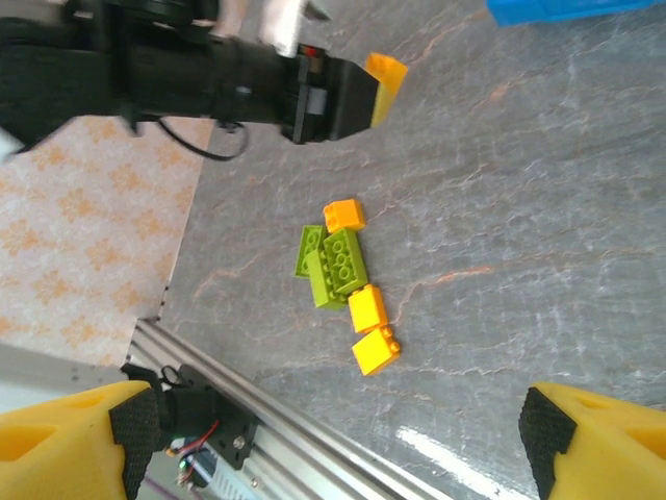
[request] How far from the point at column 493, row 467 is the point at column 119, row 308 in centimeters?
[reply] 70.0cm
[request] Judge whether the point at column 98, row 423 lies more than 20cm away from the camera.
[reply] No
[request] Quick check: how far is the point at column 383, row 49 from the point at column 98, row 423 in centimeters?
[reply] 51.3cm
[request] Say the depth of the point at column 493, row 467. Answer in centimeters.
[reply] 31.3cm
